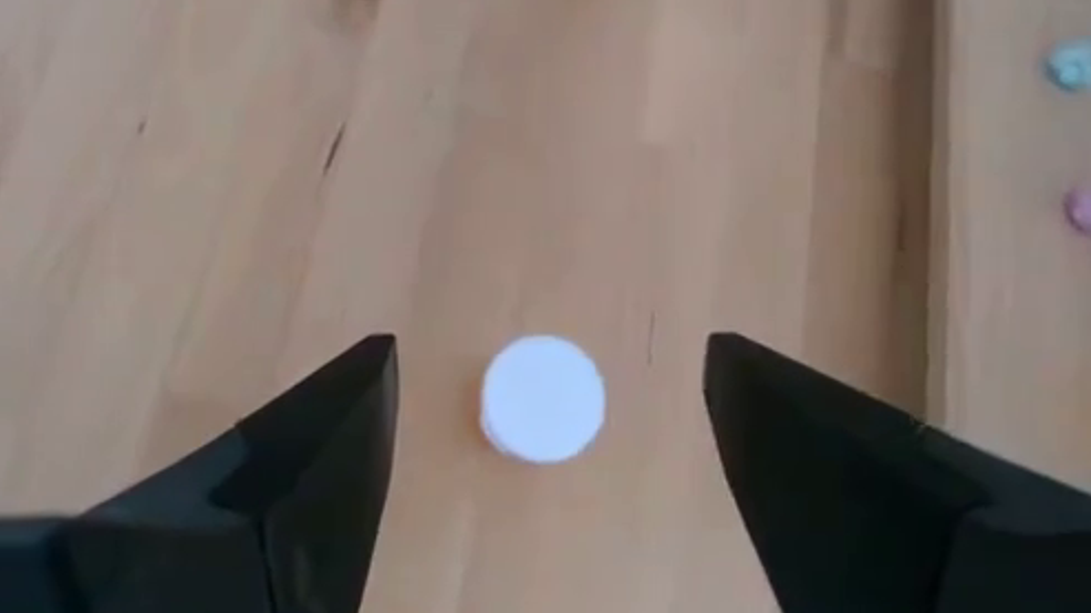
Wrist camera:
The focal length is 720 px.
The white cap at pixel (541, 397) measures 44 millimetres across.
